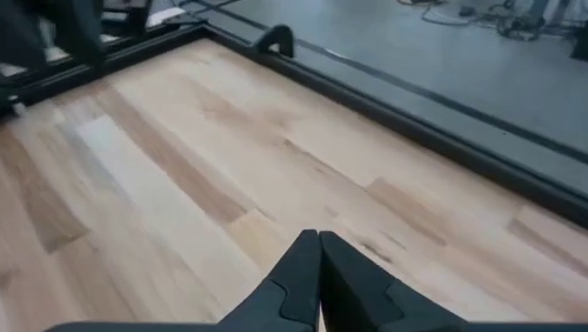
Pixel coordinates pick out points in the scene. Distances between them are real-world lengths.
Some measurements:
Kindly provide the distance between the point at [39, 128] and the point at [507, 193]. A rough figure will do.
55 cm
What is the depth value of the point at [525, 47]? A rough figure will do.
240 cm
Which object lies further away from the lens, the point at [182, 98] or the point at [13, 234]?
the point at [182, 98]
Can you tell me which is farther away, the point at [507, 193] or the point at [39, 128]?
the point at [39, 128]
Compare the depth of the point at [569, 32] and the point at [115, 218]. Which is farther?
the point at [569, 32]
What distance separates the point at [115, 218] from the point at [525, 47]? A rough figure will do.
270 cm
